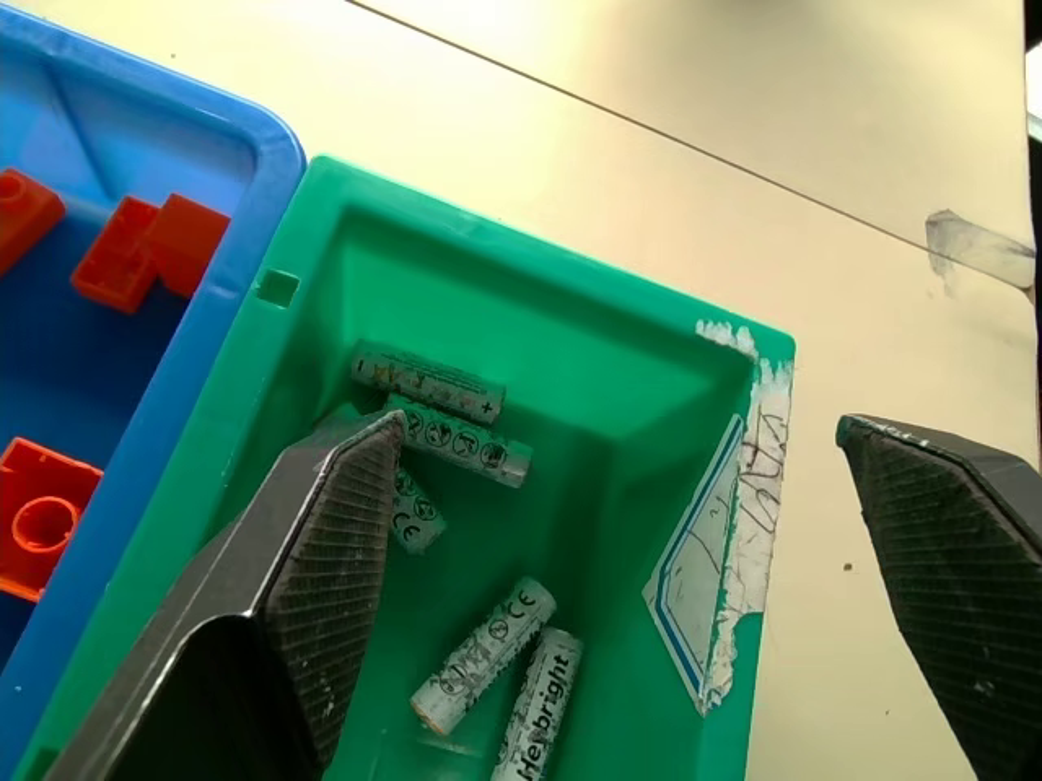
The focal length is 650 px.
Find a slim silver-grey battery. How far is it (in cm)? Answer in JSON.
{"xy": [435, 431], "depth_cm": 19.1}
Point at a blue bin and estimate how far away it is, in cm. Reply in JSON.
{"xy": [109, 358], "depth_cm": 18.5}
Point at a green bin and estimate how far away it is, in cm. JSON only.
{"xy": [648, 394], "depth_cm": 17.8}
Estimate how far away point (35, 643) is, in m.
0.108
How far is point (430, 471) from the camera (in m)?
0.199
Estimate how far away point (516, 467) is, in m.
0.191
